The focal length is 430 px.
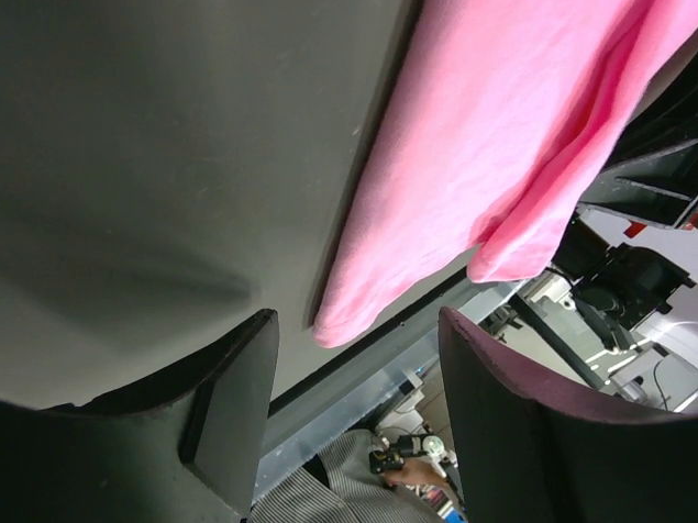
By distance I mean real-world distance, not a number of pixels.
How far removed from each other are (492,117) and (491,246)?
126mm

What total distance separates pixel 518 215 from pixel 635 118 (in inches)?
5.04

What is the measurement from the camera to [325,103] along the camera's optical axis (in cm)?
9.6

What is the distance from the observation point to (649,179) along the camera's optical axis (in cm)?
27.5

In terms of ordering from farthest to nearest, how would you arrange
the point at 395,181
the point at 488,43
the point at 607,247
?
the point at 607,247 > the point at 395,181 > the point at 488,43

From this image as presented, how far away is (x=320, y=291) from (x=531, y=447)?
0.130m

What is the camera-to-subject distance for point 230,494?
9.5 centimetres

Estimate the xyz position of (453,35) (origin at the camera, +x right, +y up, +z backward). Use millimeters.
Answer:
(23, 49, -92)

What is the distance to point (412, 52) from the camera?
96 mm

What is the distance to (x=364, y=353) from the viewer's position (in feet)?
1.207

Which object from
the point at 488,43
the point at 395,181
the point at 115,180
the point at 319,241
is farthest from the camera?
the point at 319,241

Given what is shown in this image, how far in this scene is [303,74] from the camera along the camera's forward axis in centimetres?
8.5

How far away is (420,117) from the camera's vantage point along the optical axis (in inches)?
4.33

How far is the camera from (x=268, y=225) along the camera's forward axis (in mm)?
120

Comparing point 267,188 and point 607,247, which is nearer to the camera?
point 267,188

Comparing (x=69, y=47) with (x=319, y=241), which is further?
(x=319, y=241)

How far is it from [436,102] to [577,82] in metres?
0.092

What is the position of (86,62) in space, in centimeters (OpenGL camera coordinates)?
(-3.6, 2.7, -5.8)

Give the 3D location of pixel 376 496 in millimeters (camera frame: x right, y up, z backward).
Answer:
(63, -536, -972)

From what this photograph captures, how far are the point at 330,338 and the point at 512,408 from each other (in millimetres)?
139

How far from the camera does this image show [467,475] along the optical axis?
106 mm

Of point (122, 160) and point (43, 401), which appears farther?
point (43, 401)

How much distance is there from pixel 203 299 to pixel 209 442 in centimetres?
5.4
